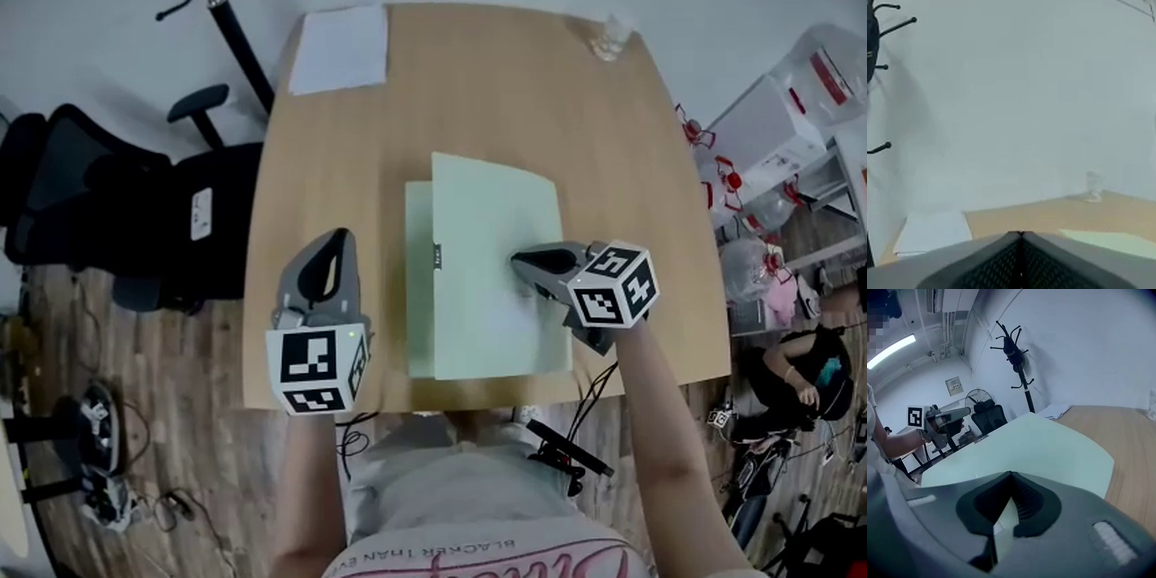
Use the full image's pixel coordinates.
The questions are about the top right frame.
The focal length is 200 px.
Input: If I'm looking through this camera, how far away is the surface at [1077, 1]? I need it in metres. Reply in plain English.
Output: The camera sees the surface at [1077, 1] at a depth of 1.067 metres.
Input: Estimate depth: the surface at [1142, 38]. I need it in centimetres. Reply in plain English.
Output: In this image, the depth of the surface at [1142, 38] is roughly 125.2 centimetres.
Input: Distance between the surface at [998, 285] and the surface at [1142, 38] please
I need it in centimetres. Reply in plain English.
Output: The actual distance between the surface at [998, 285] and the surface at [1142, 38] is close to 178.8 centimetres.
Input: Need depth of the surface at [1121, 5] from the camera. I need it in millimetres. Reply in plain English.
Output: The surface at [1121, 5] appears at a camera distance of 1207 millimetres.
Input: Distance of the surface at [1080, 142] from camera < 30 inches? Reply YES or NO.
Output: NO
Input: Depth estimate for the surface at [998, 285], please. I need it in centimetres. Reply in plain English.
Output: Seen from the camera, the surface at [998, 285] lies at a depth of 7.9 centimetres.
